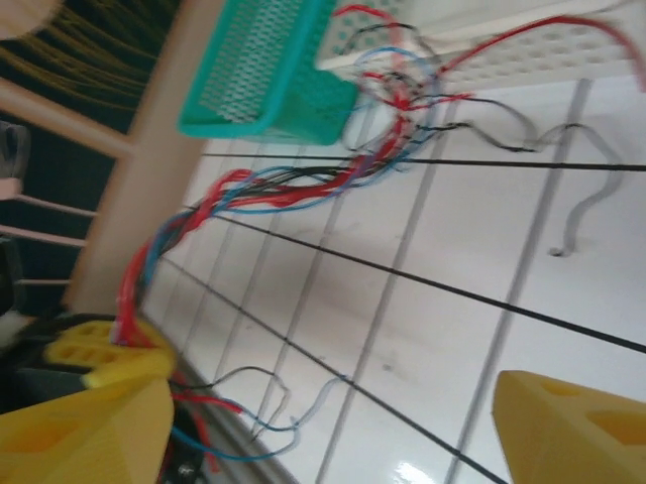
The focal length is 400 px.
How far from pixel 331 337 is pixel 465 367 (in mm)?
130

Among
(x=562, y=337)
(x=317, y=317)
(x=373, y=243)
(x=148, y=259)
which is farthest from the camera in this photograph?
(x=317, y=317)

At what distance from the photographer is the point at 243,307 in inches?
18.85

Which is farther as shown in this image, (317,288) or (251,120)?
(251,120)

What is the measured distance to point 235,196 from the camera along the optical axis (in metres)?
0.192

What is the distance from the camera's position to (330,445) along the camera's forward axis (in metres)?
0.327

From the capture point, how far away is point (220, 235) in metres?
0.578

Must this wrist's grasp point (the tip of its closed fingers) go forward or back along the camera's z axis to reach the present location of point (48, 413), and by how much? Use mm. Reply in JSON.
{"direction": "back", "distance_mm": 21}

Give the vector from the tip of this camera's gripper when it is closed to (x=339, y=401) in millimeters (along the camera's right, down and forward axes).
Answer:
(12, 96, 241)

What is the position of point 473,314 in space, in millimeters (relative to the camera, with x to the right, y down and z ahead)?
(104, 47, 274)

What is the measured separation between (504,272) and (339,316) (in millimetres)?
151

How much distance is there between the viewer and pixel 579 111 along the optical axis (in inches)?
10.36

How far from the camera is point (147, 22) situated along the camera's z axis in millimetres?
705

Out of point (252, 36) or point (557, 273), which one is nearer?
point (557, 273)

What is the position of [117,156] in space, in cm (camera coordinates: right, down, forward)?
(-36.8, -16.1, 71.0)

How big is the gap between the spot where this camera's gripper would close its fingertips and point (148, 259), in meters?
0.143

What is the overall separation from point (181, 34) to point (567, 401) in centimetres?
85.2

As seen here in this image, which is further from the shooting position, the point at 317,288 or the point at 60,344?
the point at 317,288

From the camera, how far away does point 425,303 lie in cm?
30.4

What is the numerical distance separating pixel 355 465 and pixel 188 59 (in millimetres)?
748

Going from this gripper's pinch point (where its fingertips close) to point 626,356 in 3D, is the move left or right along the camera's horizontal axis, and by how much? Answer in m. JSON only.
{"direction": "right", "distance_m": 0.158}

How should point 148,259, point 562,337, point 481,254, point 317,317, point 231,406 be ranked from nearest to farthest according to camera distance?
point 148,259 → point 562,337 → point 481,254 → point 317,317 → point 231,406

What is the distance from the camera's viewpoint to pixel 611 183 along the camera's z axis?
0.237 m

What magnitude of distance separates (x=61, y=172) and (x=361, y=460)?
0.657m

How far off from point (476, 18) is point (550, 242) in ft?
0.722

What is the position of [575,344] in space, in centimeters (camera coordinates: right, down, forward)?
(14.4, 5.6, 22.5)

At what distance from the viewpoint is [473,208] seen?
0.298 metres
